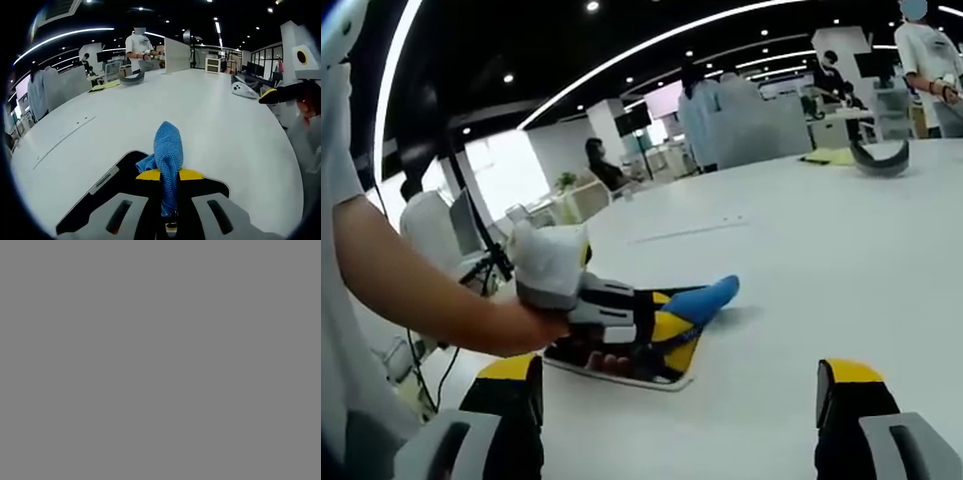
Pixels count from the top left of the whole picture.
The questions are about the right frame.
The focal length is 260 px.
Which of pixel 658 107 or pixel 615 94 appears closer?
pixel 658 107

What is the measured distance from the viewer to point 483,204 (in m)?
4.276

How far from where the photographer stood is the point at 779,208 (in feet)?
1.596

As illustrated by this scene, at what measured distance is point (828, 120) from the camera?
1.954 metres

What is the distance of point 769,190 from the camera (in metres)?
0.604

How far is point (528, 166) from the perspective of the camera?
17.006ft

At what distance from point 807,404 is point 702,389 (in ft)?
0.314

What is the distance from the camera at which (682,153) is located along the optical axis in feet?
16.474

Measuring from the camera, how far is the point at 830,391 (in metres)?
0.062

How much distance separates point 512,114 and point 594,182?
2.551 metres

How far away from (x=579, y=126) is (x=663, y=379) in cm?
679.5

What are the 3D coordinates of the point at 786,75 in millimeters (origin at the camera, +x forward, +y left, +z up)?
(4843, -3527, 4275)

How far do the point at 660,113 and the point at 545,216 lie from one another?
2.757m

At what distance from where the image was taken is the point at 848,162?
56.7 centimetres

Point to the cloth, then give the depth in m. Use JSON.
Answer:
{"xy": [704, 297], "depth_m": 0.260}

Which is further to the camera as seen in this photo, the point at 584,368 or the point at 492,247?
the point at 492,247

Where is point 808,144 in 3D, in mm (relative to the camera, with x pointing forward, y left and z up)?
(889, -703, 423)

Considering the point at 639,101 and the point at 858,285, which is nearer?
the point at 858,285
